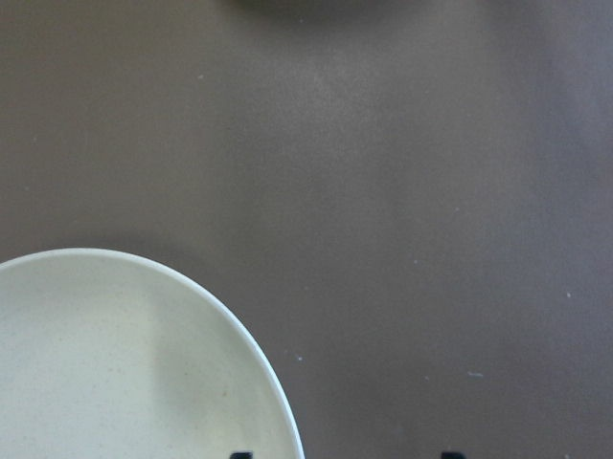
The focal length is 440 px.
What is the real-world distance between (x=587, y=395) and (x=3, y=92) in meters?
0.32

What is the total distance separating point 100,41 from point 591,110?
0.844ft

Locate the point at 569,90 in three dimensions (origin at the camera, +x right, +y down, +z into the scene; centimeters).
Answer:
(12.4, -6.5, 20.9)

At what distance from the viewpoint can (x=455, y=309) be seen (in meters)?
0.19

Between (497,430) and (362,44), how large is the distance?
0.19m

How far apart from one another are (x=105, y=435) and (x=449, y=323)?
0.509ft

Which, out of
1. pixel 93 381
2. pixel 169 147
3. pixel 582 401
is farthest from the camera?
pixel 169 147

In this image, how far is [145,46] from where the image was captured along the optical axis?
24.4 cm

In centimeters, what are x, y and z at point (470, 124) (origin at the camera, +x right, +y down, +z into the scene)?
(7.7, -4.9, 21.0)

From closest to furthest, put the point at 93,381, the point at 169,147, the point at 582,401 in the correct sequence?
1. the point at 582,401
2. the point at 93,381
3. the point at 169,147

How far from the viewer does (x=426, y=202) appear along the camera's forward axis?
0.20 meters

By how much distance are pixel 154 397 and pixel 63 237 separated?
9.2cm

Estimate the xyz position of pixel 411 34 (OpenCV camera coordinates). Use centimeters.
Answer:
(5.3, -9.9, 22.6)

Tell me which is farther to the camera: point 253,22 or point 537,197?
point 253,22

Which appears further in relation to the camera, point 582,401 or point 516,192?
point 516,192

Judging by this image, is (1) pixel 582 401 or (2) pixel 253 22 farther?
(2) pixel 253 22

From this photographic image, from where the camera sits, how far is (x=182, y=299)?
0.624ft

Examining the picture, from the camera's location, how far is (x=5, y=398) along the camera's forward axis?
7.82 inches

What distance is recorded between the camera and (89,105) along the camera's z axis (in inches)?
9.38

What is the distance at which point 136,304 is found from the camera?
0.20m

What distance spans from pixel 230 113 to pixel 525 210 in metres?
0.15

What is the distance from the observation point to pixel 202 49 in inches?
9.41

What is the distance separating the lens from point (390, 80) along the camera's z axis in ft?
0.72
